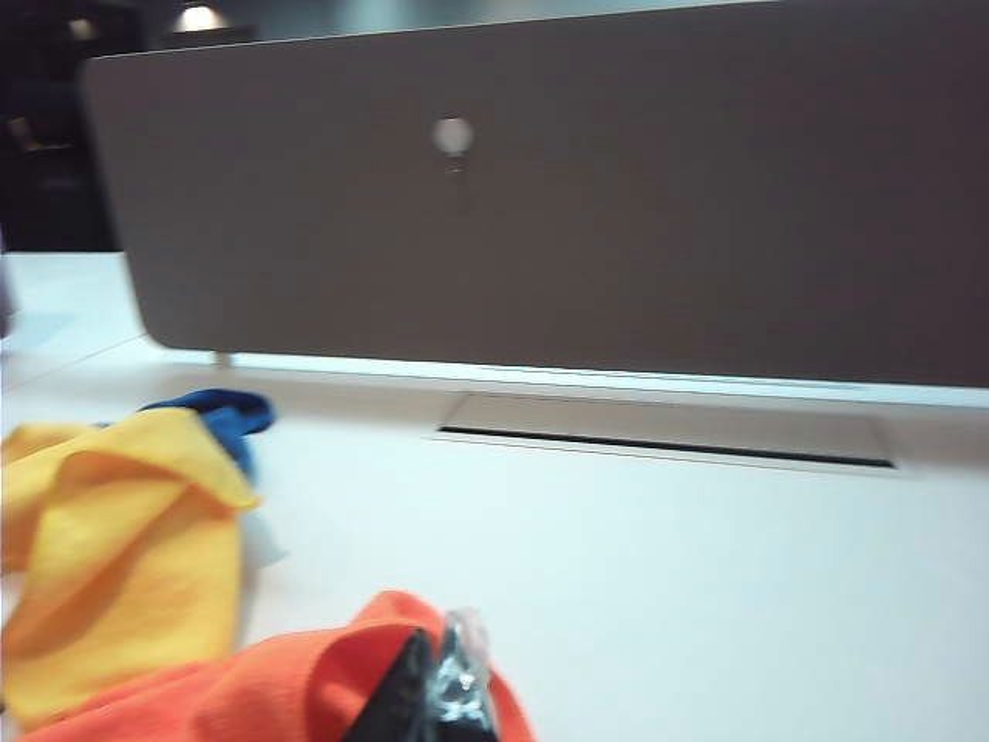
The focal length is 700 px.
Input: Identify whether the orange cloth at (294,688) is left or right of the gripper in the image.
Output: For the orange cloth at (294,688), it's left.
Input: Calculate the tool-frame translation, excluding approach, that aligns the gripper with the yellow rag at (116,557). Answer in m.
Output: The alignment correction needed for the yellow rag at (116,557) in the end effector's frame is 0.196 m to the left and 0.194 m down.
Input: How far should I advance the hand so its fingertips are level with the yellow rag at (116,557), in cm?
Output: Close to 19.6 cm.
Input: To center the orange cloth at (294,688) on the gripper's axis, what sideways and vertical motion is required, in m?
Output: You'd move 0.068 m to the left and 0.147 m down.
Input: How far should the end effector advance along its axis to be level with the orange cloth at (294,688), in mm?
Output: The orange cloth at (294,688) is 91 mm ahead.
